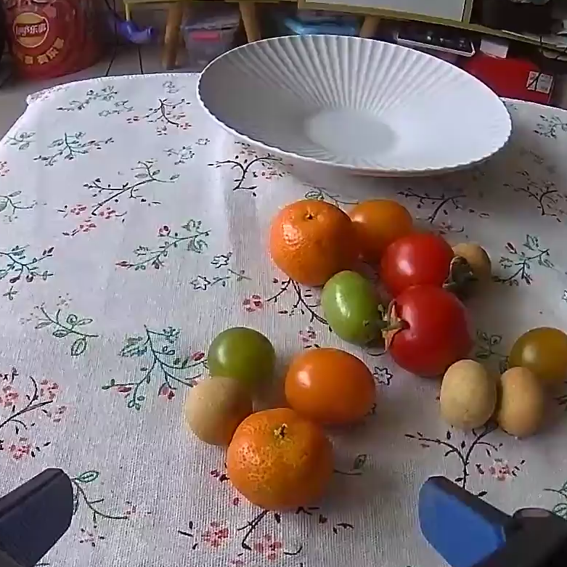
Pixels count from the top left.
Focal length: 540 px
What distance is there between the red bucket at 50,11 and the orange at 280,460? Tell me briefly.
~129.6 cm
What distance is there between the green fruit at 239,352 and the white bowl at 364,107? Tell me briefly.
~25.3 cm
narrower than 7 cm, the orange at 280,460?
Yes.
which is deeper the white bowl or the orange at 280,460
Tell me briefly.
The white bowl is deeper.
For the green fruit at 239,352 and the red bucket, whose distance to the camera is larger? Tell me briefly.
The red bucket is further.
